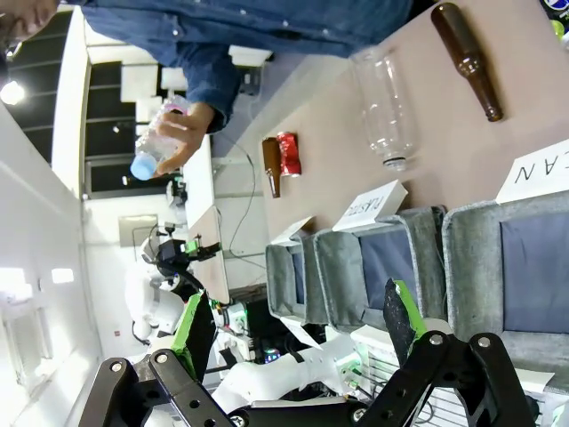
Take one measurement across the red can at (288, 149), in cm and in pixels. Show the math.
Real size ≈ 12.7 cm
Opposite edges: (286, 132), (291, 175)
Apparent size = √((291 − 286)² + (175 − 132)²) = 43 px
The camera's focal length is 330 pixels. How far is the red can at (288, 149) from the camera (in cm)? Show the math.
Depth = focal length × real size ÷ apparent size = 330 × 12.7 ÷ 43 = 97.5 cm
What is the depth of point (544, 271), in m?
0.324
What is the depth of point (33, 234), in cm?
297.2
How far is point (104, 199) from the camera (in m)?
5.171
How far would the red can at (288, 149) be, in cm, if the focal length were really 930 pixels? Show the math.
Depth = focal length × real size ÷ apparent size = 930 × 12.7 ÷ 43 = 274.7 cm
